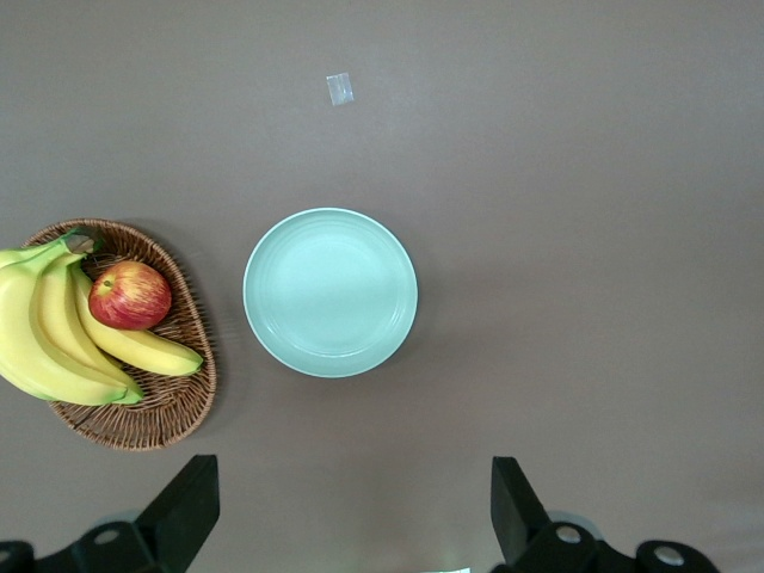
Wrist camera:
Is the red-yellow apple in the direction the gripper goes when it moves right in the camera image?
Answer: no
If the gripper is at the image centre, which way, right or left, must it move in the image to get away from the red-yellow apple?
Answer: right
